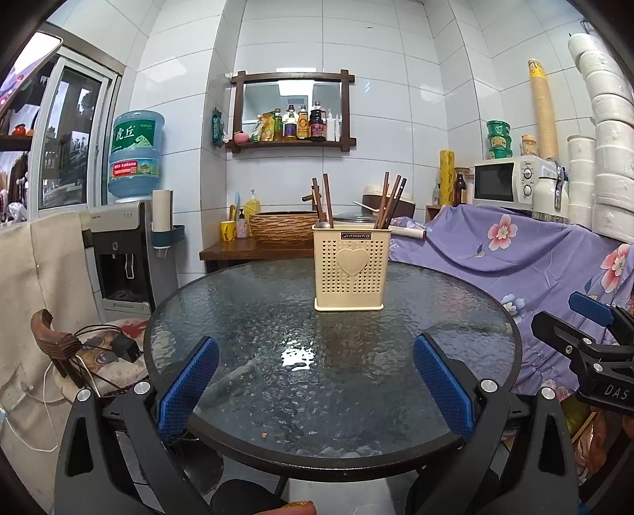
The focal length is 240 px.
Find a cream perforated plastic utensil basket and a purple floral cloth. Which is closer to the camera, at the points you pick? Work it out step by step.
Cream perforated plastic utensil basket: pixel (351, 252), depth: about 42.2 cm
Purple floral cloth: pixel (525, 262), depth: about 62.2 cm
Compare the depths: 42.2 < 62.2
Answer: cream perforated plastic utensil basket
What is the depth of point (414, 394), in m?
0.23
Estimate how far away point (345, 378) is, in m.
0.27
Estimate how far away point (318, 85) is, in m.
1.23
